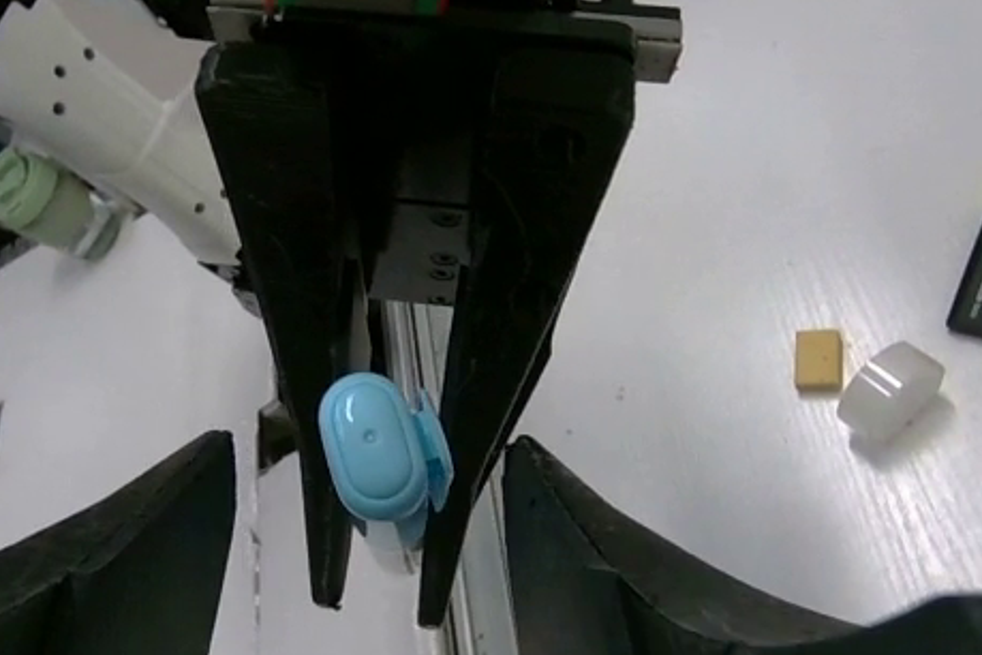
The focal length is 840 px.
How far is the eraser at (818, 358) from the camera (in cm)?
47.6
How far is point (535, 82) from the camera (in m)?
0.129
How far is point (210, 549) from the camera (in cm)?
12.9
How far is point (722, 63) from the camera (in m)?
0.591
